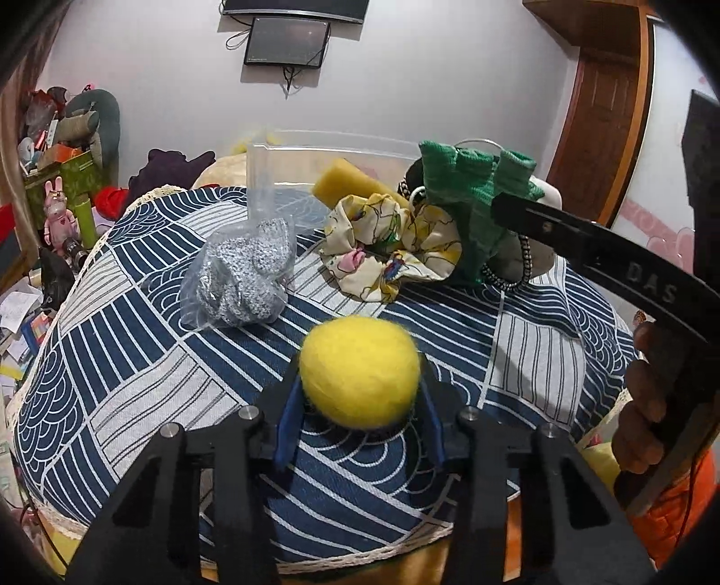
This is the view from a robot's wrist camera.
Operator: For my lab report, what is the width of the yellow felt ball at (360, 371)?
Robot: It's about 4.1 centimeters across.
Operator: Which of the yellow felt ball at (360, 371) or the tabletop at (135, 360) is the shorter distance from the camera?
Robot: The yellow felt ball is closer.
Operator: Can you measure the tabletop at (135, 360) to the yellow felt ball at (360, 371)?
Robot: They're about 12.3 centimeters apart.
